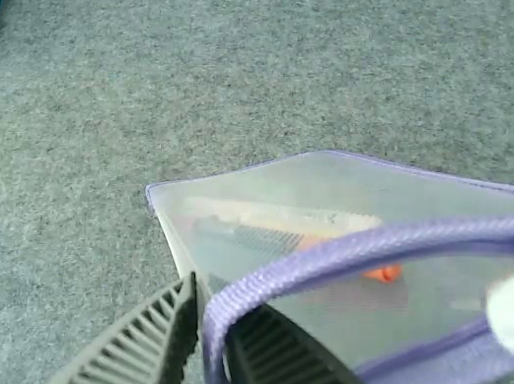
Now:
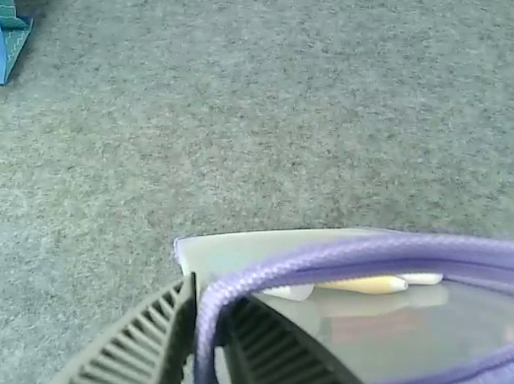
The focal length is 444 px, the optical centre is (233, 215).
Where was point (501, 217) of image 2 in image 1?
[508, 179]
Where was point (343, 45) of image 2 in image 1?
[335, 2]
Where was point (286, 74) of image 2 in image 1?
[275, 37]
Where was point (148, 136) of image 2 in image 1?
[130, 111]
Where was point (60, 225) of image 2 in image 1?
[42, 211]
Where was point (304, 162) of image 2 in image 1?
[297, 131]
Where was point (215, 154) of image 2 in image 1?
[202, 126]
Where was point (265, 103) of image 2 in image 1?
[254, 70]
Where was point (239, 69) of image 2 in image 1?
[224, 34]
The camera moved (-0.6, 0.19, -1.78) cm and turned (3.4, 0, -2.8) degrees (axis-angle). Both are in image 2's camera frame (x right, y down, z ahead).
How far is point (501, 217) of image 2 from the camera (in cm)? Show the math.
In image 1: (508, 179)
Lens distortion: small
Corrected for the turn = (508, 179) rotated by (-3.4, 0, 2.8) degrees = (508, 219)
Shift in x = 508 - 501 = 7 px, too small to triangulate
Estimated depth ≈ 31.6 cm
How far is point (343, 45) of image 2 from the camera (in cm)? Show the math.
In image 1: (335, 2)
Lens distortion: small
Corrected for the turn = (335, 2) rotated by (-3.4, 0, 2.8) degrees = (342, 39)
Shift in y = 39 - 45 = -6 px, too small to triangulate
Estimated depth ≈ 39.2 cm
